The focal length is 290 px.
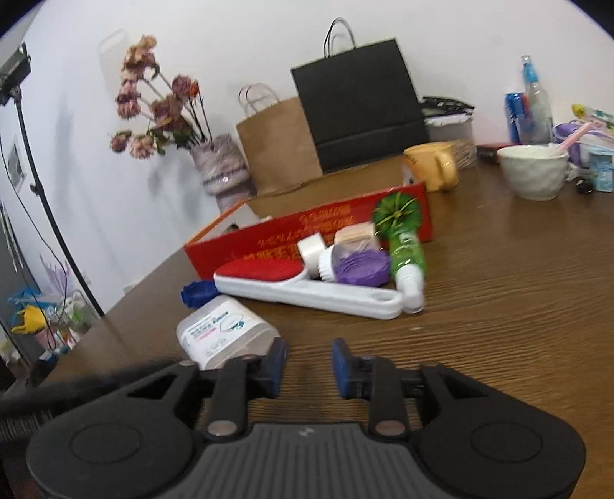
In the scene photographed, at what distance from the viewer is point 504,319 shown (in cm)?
17.1

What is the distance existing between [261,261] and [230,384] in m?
0.26

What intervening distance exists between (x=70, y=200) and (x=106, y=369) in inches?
53.26

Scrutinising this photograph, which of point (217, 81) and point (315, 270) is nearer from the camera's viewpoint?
point (315, 270)

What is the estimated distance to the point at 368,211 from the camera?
0.30 metres

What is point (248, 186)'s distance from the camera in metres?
0.75

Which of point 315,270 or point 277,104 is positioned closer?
point 315,270

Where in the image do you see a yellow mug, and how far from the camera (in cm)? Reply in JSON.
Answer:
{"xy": [434, 165], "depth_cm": 43.4}

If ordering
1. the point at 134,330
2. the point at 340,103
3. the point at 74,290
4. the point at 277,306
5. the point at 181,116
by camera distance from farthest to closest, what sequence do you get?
the point at 74,290, the point at 181,116, the point at 340,103, the point at 134,330, the point at 277,306

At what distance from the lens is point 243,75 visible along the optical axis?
63.1cm

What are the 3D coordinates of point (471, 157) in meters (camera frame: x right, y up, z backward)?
(0.364, 0.266, -0.525)

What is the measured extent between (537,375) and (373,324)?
13.5 centimetres

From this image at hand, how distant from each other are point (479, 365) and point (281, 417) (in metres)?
0.13

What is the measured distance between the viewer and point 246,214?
553mm

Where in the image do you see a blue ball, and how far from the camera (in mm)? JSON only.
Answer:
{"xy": [200, 294], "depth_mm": 343}

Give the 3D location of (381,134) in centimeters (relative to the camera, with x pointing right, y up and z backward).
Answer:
(15.8, 30.4, -54.6)

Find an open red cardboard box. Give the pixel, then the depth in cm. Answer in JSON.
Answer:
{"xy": [281, 232], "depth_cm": 33.9}

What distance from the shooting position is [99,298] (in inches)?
55.59

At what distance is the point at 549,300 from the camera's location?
0.16 meters

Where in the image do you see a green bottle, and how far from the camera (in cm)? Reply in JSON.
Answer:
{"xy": [405, 245], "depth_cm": 25.3}

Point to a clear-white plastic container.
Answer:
(226,330)

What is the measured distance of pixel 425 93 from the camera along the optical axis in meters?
0.56

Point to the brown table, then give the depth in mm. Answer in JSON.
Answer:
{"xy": [499, 307], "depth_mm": 183}
